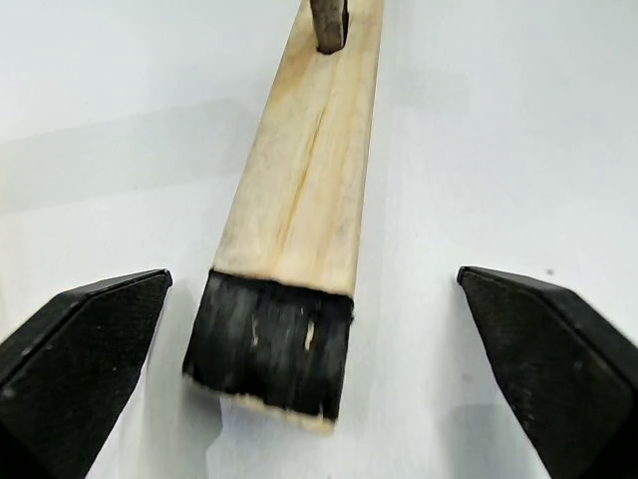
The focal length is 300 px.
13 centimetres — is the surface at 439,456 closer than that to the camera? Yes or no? Yes
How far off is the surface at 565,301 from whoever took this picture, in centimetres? 6.2 centimetres
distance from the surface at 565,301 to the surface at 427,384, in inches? 1.7 inches
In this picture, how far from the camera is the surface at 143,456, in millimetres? 85 millimetres
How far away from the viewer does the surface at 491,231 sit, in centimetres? 10.9 centimetres
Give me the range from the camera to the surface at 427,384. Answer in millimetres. 90 millimetres
